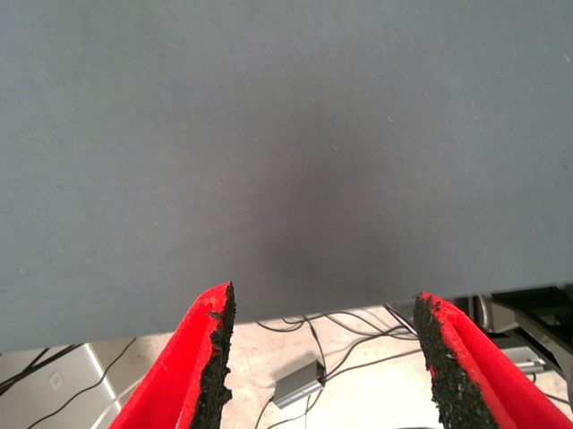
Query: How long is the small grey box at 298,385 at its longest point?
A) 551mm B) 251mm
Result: B)
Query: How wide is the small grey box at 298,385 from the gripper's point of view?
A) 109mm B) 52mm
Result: A)
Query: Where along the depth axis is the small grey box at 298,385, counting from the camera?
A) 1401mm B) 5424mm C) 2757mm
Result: A)
